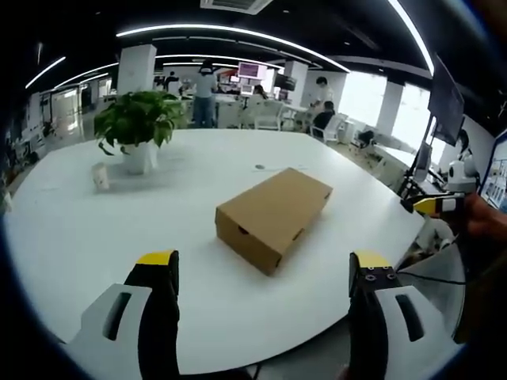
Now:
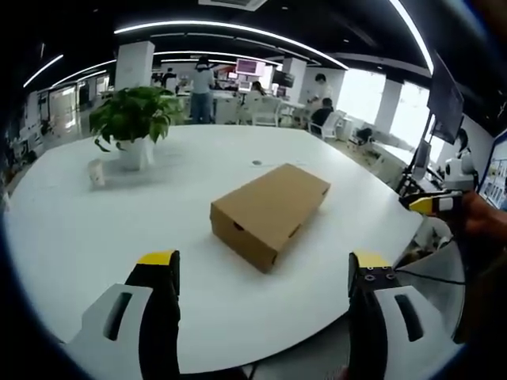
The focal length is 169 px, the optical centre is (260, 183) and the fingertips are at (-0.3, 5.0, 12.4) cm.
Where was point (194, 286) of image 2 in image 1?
[197, 288]
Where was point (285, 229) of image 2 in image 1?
[289, 232]
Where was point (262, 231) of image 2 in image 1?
[267, 235]
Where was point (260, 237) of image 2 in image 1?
[265, 241]
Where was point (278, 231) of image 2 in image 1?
[282, 234]
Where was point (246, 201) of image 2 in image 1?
[250, 205]
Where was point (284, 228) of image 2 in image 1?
[288, 231]
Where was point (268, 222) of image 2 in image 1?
[272, 226]
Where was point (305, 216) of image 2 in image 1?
[308, 220]
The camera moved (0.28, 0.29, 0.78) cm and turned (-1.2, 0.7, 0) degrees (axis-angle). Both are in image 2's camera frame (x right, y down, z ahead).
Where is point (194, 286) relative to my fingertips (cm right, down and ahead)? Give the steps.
In image 1: (197, 288)
Lens distortion: too large to triangulate
Depth by eye ≈ 24.7 cm
Right of the camera ≈ -12.0 cm
Down from the camera ≈ 18.6 cm
Offset = (right, down, depth) - fingertips = (-12.0, 18.6, 24.7) - (-0.3, 5.0, 12.4) = (-11.7, 13.6, 12.3) cm
Between the fingers? no
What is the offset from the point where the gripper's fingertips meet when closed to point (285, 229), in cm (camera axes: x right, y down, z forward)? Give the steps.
In image 1: (289, 232)
Lens distortion: small
Corrected for the turn = (289, 232) rotated by (1.2, -0.7, 0) degrees = (287, 228)
Disparity in x = 287 - 285 = 2 px, too small to triangulate
Depth by eye ≈ 29.1 cm
Right of the camera ≈ 4.4 cm
Down from the camera ≈ 8.1 cm
Offset = (right, down, depth) - fingertips = (4.4, 8.1, 29.1) - (-0.3, 5.0, 12.4) = (4.7, 3.1, 16.7) cm
Between the fingers? no
